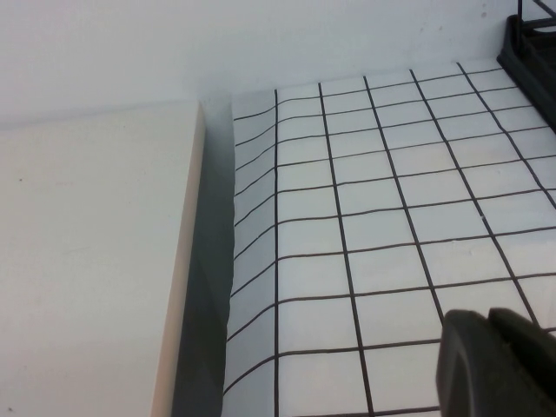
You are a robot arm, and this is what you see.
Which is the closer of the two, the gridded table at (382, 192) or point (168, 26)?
the gridded table at (382, 192)

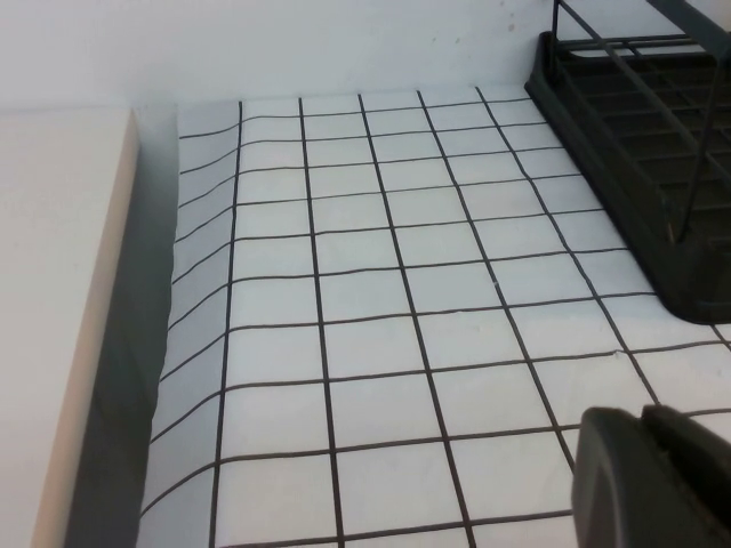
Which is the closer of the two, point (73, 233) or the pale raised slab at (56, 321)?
the pale raised slab at (56, 321)

